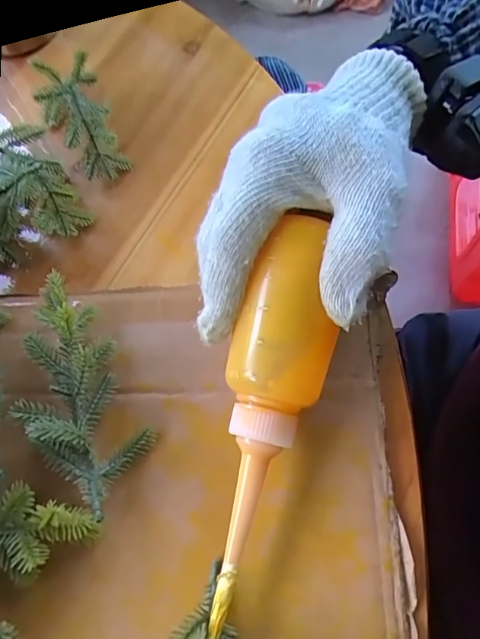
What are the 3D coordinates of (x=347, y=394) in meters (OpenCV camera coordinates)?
(0.054, 0.038, 0.226)

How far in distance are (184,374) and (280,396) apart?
0.239 ft

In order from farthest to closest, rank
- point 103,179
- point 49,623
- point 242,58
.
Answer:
point 242,58, point 103,179, point 49,623

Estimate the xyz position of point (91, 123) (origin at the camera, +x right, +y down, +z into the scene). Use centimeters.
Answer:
(-10.7, -14.0, 32.1)

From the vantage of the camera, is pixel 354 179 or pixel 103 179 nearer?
pixel 354 179

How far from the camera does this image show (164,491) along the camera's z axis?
0.221 metres

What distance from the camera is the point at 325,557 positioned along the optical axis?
0.648ft

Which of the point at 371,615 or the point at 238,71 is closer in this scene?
the point at 371,615

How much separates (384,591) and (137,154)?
30.9cm

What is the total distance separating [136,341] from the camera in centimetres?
25.6

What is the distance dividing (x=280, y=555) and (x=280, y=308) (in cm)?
11.0

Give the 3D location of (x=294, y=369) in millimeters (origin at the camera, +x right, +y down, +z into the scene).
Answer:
(23, 21, 189)

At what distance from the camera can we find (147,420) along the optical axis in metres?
0.237

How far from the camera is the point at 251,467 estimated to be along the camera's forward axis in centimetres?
19.4

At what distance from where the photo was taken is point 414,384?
1.209 feet

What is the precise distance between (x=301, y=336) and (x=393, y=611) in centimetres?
12.2

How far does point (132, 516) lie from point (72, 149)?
0.243 m

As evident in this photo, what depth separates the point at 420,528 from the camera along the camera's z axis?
205mm

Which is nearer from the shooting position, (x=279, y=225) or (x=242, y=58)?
(x=279, y=225)

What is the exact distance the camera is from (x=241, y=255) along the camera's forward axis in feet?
0.626

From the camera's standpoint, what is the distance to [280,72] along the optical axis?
76.3 cm

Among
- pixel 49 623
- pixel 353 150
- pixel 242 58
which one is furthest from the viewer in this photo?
pixel 242 58

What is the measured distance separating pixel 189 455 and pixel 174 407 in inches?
1.05
